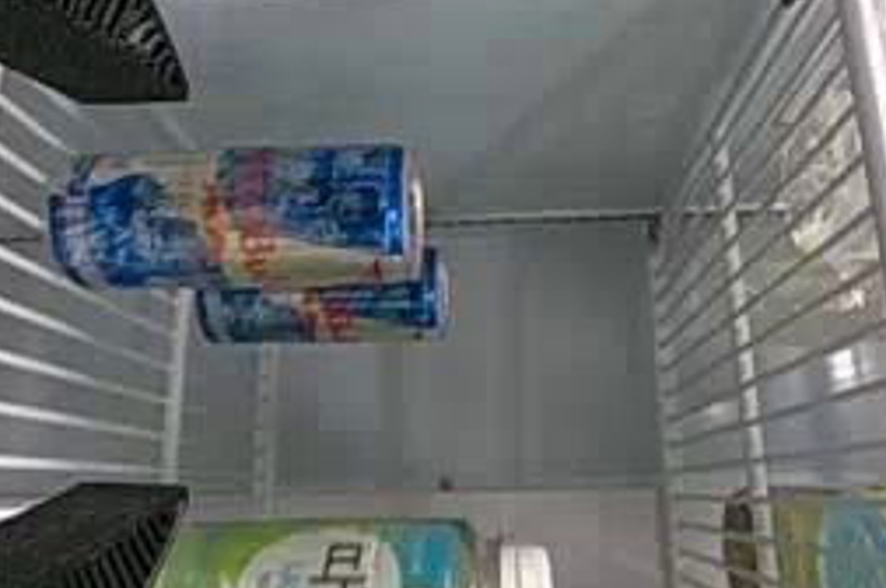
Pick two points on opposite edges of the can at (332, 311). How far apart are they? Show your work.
Real span ≈ 13.4 cm
Edge pixels: (204, 335), (445, 290)
Span in the image = sqrt((445 - 204)^2 + (335 - 290)^2) = 245 px
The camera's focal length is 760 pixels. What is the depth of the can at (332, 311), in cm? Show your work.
Distance from the camera = focal length * real span / span in the image = 760 * 13.4 / 245 = 41.6 cm
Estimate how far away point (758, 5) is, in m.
0.311
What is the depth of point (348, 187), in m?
0.269
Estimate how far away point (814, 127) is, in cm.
27.5
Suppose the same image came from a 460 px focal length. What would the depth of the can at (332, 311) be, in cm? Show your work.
Distance from the camera = focal length * real span / span in the image = 460 * 13.4 / 245 = 25.2 cm
